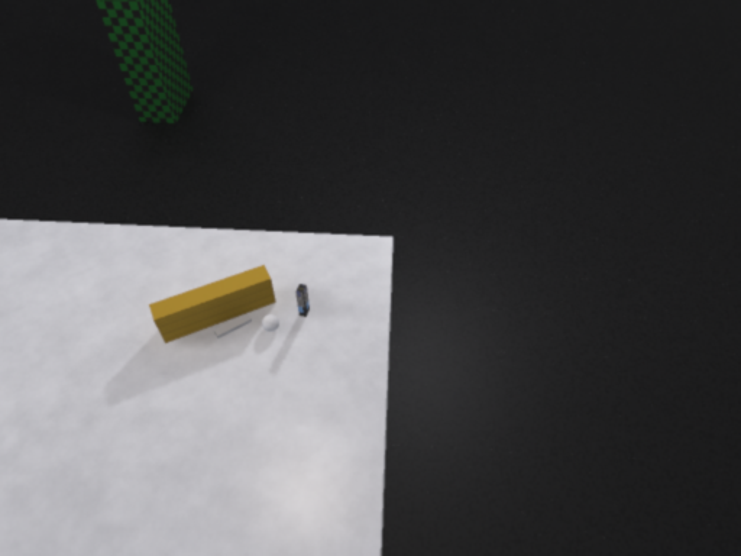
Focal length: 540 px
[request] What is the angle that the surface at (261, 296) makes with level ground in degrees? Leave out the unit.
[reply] 90
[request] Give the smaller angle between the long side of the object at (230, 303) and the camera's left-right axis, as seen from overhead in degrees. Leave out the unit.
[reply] 27
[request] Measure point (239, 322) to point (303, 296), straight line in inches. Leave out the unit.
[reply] 5.2
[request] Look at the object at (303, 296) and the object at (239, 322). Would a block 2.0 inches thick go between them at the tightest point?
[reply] Yes
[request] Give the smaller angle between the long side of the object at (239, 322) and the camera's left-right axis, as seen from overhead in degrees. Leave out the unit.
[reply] 35
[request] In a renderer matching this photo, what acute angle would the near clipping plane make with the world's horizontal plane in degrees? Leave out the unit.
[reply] 40
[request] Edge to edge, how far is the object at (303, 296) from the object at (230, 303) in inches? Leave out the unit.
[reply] 2.1
